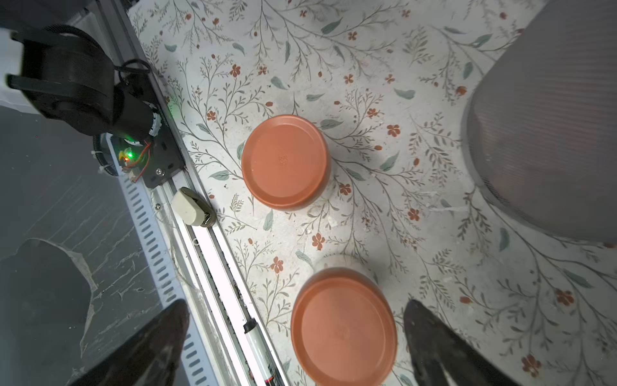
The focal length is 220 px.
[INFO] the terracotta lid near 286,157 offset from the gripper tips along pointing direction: 0.124 m.
